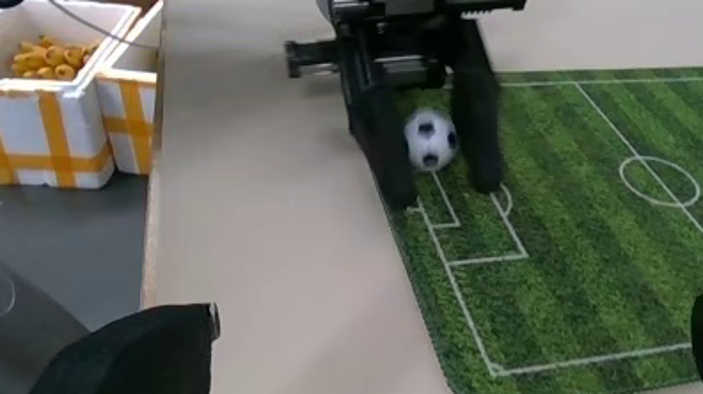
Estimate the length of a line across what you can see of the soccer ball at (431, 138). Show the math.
Physical span ≈ 2.4 cm
Edge pixels: (431, 109), (431, 171)
Apparent span = 171 − 109 = 62 px
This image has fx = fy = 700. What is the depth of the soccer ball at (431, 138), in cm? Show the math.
Depth = focal length × physical span ÷ apparent span = 700 × 2.4 ÷ 62 = 27.1 cm
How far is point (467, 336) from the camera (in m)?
0.21
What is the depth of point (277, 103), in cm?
30.6
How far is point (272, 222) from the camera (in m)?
0.24
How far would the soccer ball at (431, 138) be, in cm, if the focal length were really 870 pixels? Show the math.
Depth = focal length × physical span ÷ apparent span = 870 × 2.4 ÷ 62 = 33.7 cm
